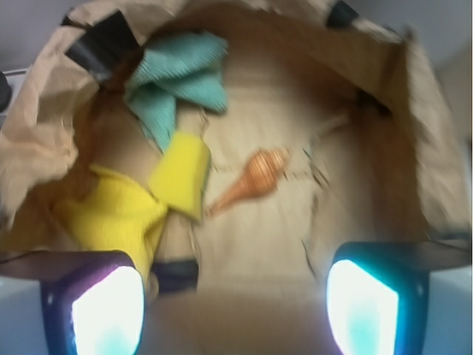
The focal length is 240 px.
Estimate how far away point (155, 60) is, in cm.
17.2
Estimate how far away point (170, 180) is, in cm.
18.9
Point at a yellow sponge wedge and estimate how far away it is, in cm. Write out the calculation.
Position in the image: (178, 180)
Endpoints: (170, 207), (202, 140)
Apparent size = √((202 - 170)² + (207 - 140)²) = 74 px
Real size ≈ 5.8 cm
Depth = focal length × real size / apparent size = 240 × 5.8 / 74 = 18.8 cm
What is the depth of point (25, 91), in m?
0.118
